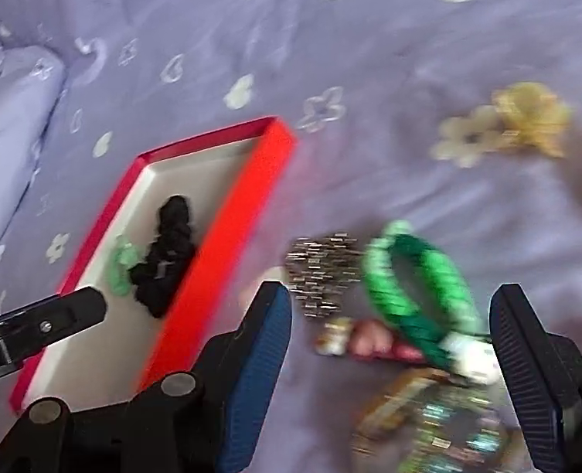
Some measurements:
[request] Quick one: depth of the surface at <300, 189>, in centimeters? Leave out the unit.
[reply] 31.8
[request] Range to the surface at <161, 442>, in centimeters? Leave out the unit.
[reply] 7.1
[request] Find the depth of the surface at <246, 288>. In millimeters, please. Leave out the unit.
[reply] 293
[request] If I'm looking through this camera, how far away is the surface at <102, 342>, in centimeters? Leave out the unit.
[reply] 37.3
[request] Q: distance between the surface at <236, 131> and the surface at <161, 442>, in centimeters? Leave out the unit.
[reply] 33.2
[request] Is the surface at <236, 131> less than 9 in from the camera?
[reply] No.
